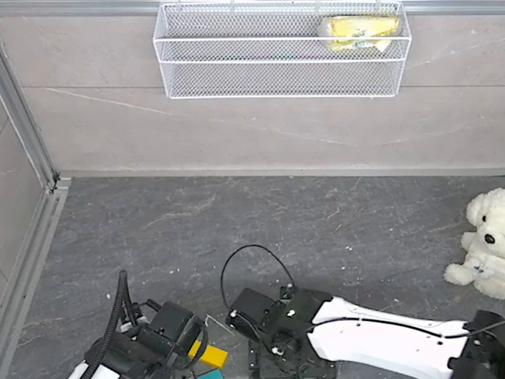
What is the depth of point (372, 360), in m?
0.587
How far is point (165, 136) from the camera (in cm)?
117.9
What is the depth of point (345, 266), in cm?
106.9
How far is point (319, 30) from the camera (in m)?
0.891
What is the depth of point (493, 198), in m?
0.930
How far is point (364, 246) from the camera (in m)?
1.105
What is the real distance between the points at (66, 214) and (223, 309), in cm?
60.9
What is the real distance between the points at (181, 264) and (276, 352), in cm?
47.6
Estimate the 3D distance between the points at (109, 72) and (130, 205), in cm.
29.5
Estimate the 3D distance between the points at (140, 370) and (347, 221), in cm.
67.4
